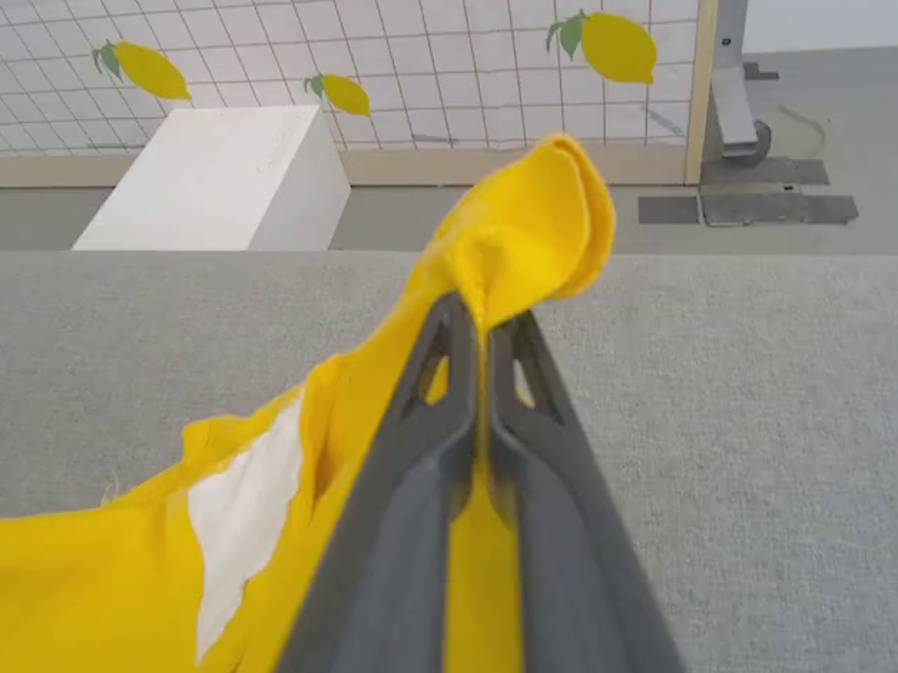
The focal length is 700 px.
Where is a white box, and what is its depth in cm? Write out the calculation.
Position in the image: (235, 181)
Edges: (122, 178), (345, 178)
Span in the image = 345 − 122 = 223 px
True span ≈ 27.1 cm
Distance = focal length × true span / span in the image = 700 × 27.1 / 223 = 85.1 cm
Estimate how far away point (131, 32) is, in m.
0.856
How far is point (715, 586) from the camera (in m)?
0.228
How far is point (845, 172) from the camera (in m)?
0.851
